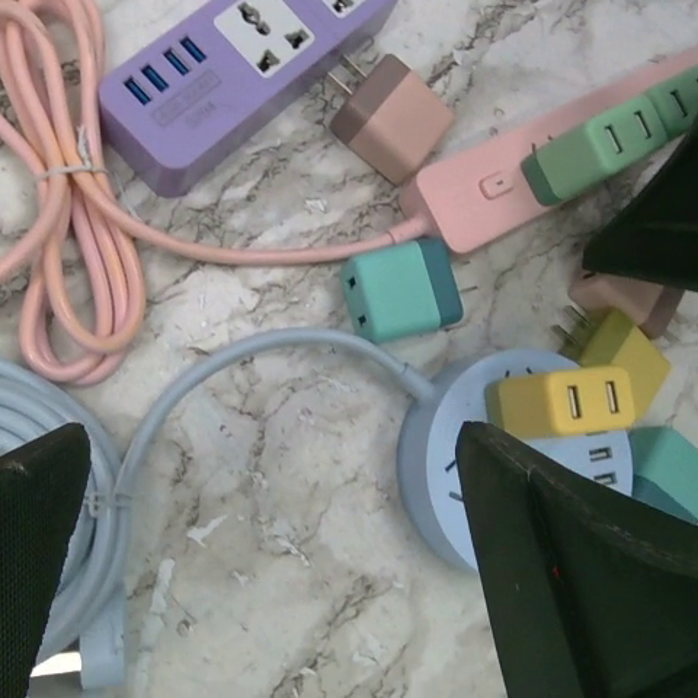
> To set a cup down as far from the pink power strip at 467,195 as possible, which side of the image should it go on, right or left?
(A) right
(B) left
(B) left
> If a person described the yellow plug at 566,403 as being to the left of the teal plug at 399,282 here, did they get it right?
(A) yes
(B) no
(B) no
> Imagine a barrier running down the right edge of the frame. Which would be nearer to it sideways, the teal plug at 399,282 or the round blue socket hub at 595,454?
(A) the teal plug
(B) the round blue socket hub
(B) the round blue socket hub
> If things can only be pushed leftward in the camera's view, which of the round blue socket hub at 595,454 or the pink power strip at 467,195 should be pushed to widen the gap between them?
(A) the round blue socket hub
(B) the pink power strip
(B) the pink power strip
